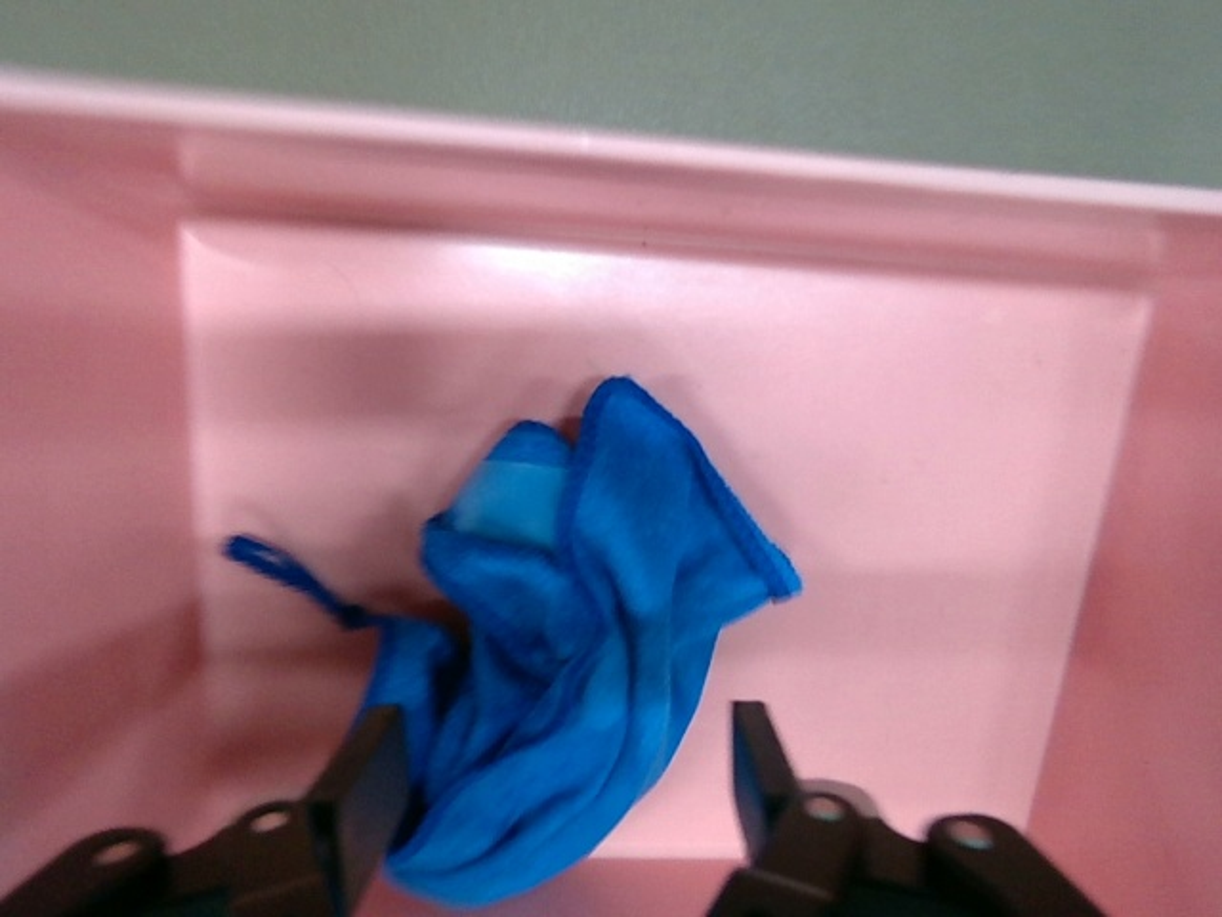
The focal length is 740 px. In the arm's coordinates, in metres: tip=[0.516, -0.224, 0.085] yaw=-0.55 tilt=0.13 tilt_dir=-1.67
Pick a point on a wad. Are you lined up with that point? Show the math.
Wad: pixel (594, 612)
Going straight down, the gripper lands at: (565, 616)
Gap right in the image ≈ 0.008 m
Gap up in the image ≈ 0.002 m
Image right, in the arm's axes = (cos(yaw), sin(yaw)) = (cos(-0.55), sin(-0.55)) = (0.853, -0.523)
Image up, in the arm's axes = (-sin(yaw), cos(yaw)) = (0.523, 0.853)
Move = gap right * image right + gap up * image up = 0.008 * (0.853, -0.523) + 0.002 * (0.523, 0.853) = (0.008, -0.002) m
Goal = tip + move = (0.516, -0.224) + (0.008, -0.002) = (0.524, -0.226) m
Distance to move = sqrt(0.008^2 + (-0.002)^2) = 0.008 m
Lined up (within 0.02 m)? 0.008 < 0.02, so yes
